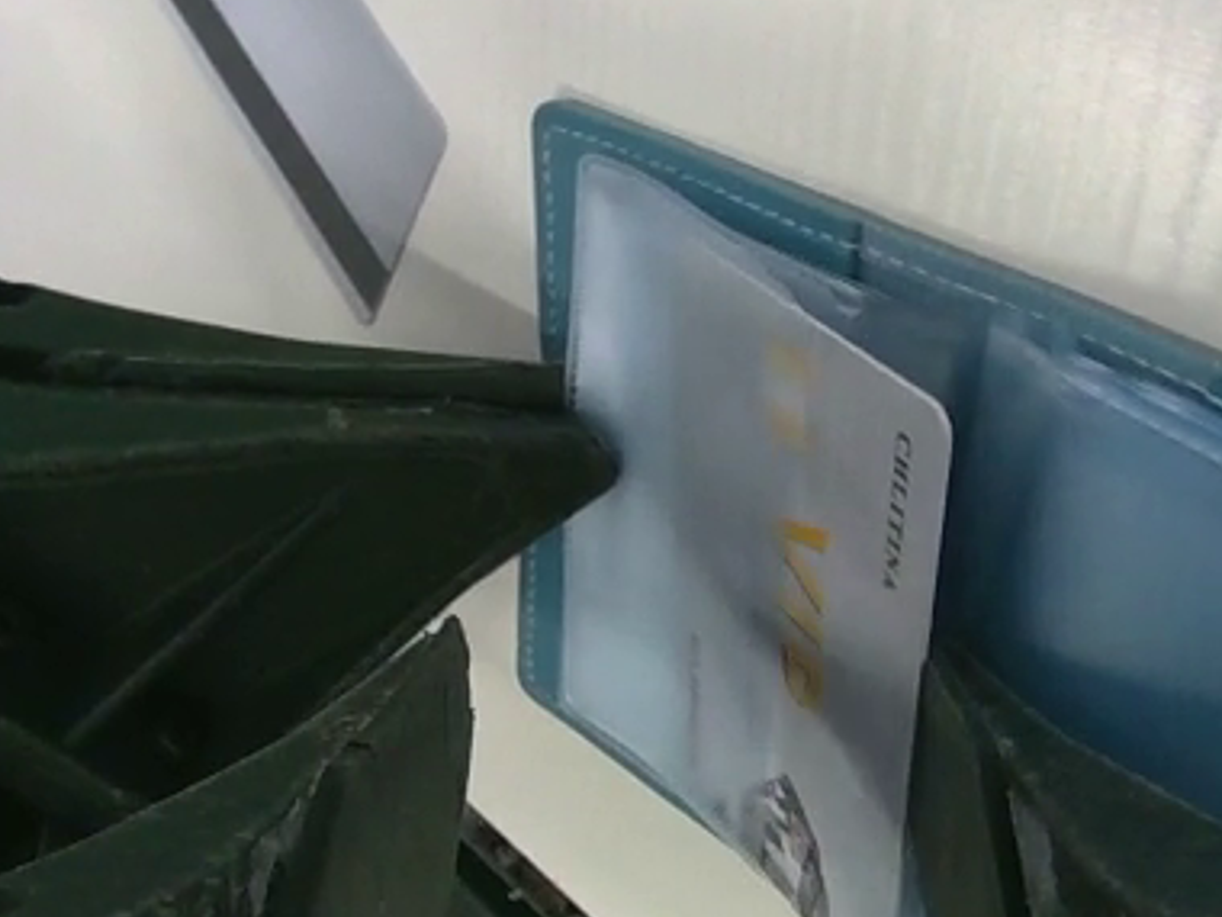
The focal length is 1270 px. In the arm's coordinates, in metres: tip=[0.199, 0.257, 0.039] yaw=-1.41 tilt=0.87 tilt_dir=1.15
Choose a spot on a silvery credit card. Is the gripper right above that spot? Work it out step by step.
Silvery credit card: pixel (750, 577)
Where the gripper would land: (764, 619)
Gap right in the image ~ -0.003 m
Gap up in the image ~ 0.005 m
Image right, in the arm's axes = (cos(yaw), sin(yaw)) = (cos(-1.41), sin(-1.41)) = (0.160, -0.987)
Image up, in the arm's axes = (-sin(yaw), cos(yaw)) = (0.987, 0.160)
Move = gap right * image right + gap up * image up = -0.003 * (0.160, -0.987) + 0.005 * (0.987, 0.160) = (0.004, 0.004) m
New position = tip + move = (0.199, 0.257) + (0.004, 0.004) = (0.203, 0.261) m
Distance to move = sqrt(0.004**2 + 0.004**2) = 0.006 m
Lined up (within 0.02 m)? 0.006 < 0.02, so yes
